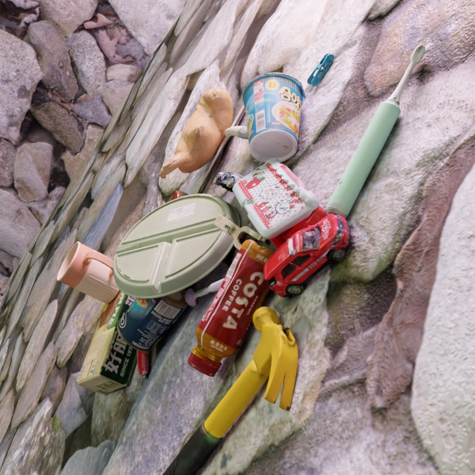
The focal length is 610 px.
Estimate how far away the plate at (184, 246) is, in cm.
97.9
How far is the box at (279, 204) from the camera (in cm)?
80.7
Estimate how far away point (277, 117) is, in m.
0.863
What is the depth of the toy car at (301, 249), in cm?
68.8
